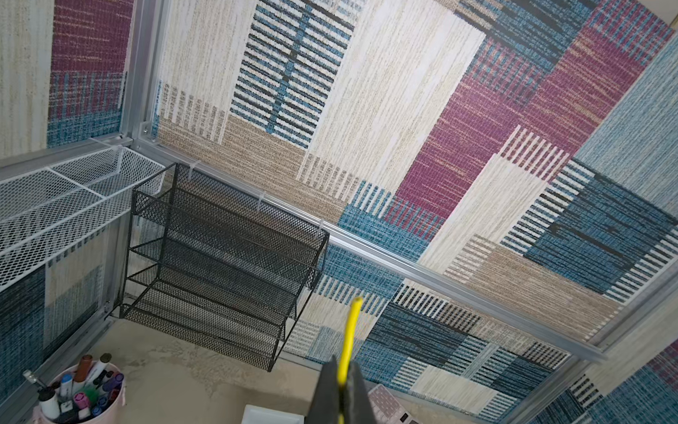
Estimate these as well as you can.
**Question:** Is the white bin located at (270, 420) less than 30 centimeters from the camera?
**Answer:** No.

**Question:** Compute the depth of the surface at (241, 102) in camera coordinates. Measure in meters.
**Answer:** Approximately 0.53 meters.

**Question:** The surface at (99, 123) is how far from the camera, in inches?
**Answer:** Approximately 19 inches.

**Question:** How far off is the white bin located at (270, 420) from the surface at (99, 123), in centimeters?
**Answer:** Approximately 59 centimeters.

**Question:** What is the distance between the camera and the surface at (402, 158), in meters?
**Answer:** Approximately 0.56 meters.

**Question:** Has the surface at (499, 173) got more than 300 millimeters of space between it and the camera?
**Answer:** Yes.

